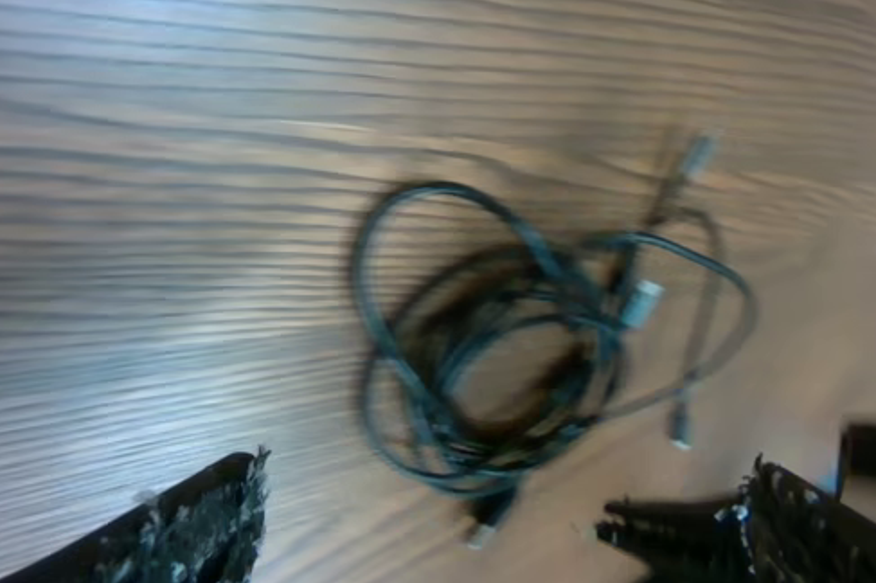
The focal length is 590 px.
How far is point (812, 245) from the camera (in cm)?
50.0
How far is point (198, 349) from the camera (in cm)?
18.7
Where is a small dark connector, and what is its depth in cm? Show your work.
Position in the image: (493, 506)
Edges: (468, 542), (502, 491)
Span in the image = sqrt((502 - 468)**2 + (542 - 491)**2) = 61 px
Actual span ~ 3.5 cm
Depth = focal length * actual span / span in the image = 590 * 3.5 / 61 = 33.9 cm
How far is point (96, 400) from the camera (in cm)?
17.2
